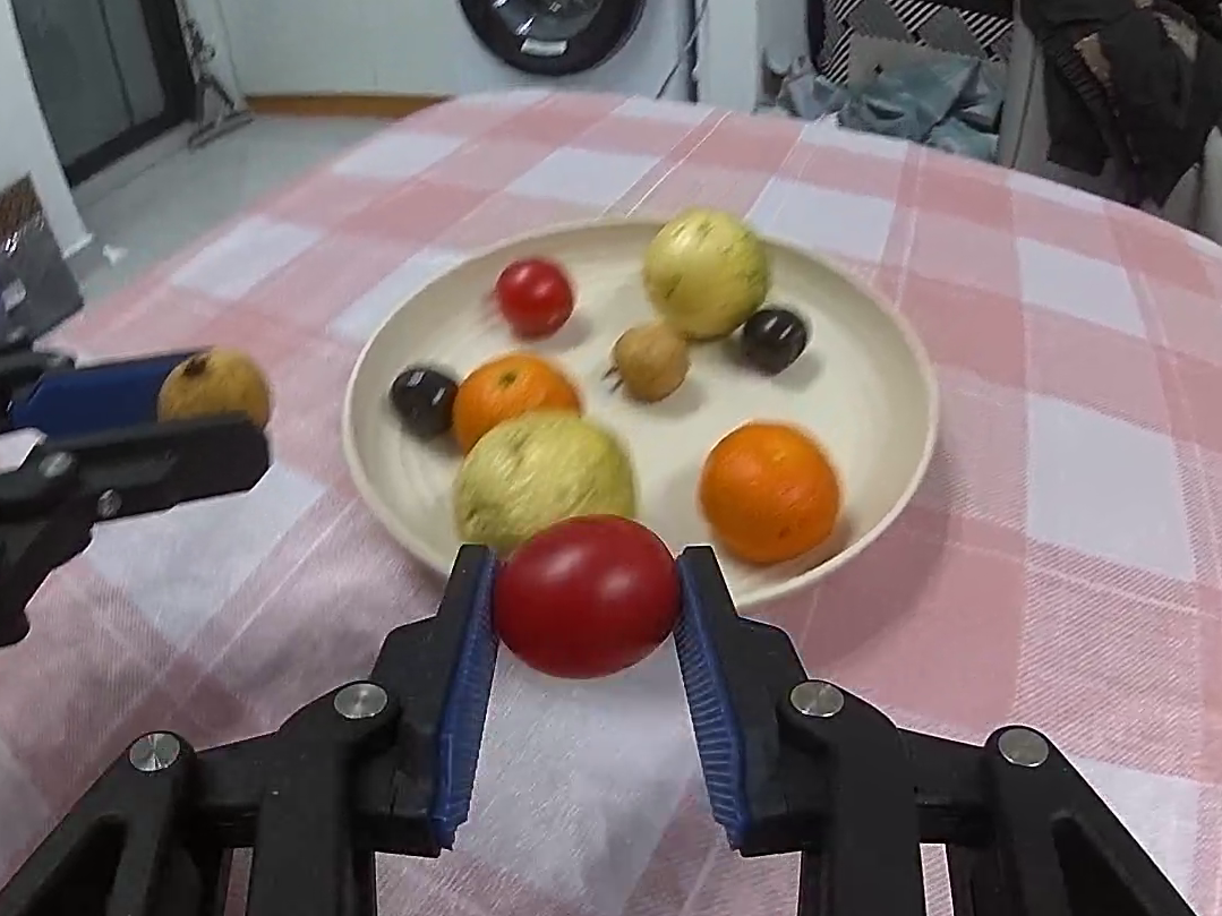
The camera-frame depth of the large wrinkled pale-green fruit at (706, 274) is 24.0 cm.
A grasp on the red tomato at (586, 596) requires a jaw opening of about 3.0 cm.
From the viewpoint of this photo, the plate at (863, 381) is 23.9 cm away.
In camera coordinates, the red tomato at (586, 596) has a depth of 10.3 cm.
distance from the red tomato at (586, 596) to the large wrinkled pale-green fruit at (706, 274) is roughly 16.1 cm
